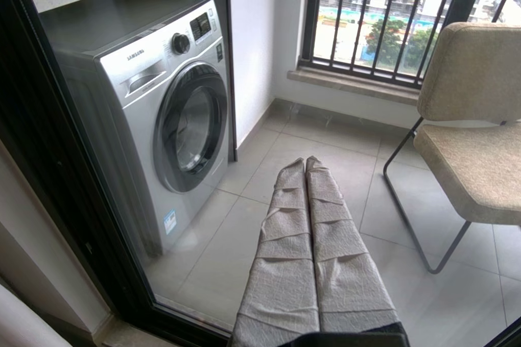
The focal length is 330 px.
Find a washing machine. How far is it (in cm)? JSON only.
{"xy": [138, 47], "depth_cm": 86.4}
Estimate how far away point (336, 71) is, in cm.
195.9
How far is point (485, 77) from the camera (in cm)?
132.7
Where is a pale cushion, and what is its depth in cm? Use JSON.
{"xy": [492, 60], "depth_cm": 128.9}
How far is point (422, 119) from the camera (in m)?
1.502
